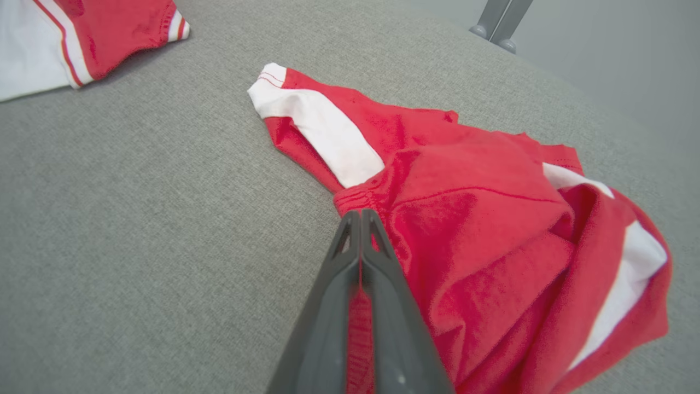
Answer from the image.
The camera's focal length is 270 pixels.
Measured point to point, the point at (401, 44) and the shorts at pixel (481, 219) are 0.223 m apart.
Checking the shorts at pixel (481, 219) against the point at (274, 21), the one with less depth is the shorts at pixel (481, 219).
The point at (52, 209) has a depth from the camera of 0.167 m.
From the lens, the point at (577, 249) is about 0.107 m away.
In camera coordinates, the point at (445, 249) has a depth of 0.102 m.
